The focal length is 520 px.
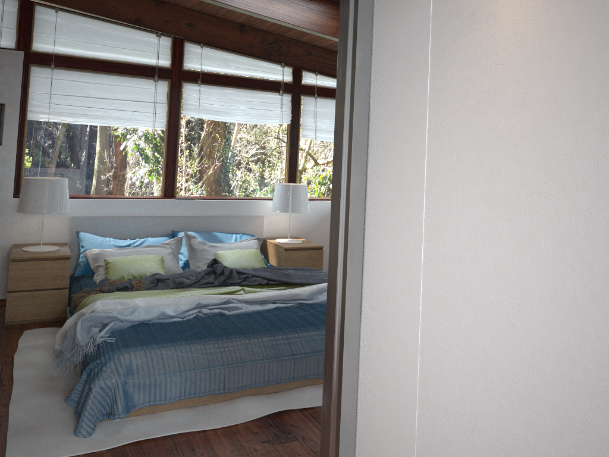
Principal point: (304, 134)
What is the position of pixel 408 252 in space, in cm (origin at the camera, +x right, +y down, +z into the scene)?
(24, 27, 118)

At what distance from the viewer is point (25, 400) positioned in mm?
2712

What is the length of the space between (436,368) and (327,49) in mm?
5281

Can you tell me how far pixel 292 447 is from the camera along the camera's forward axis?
244cm

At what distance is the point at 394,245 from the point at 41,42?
4494mm

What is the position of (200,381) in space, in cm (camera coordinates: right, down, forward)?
(-55, 131, 276)

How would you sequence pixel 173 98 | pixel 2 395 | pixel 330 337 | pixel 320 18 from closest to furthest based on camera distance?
1. pixel 330 337
2. pixel 2 395
3. pixel 320 18
4. pixel 173 98

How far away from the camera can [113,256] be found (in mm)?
4301

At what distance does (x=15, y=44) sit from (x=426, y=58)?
4.53 metres

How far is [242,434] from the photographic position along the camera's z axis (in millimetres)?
2530

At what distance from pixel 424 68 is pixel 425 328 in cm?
57

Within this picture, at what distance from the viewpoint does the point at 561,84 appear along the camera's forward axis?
86 centimetres

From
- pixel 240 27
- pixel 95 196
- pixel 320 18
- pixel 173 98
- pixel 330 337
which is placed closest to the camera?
pixel 330 337

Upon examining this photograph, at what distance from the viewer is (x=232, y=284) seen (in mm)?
3916

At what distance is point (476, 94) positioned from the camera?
3.38 ft

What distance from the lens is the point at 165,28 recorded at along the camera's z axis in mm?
5290

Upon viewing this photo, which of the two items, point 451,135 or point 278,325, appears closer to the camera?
point 451,135

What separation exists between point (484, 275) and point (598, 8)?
51cm

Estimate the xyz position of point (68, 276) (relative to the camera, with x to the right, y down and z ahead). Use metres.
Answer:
(-1.87, 1.12, 4.09)

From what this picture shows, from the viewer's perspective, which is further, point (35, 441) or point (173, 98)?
point (173, 98)

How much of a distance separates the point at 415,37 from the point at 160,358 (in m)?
2.34

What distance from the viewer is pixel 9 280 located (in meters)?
3.92

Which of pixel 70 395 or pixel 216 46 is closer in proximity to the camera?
pixel 70 395
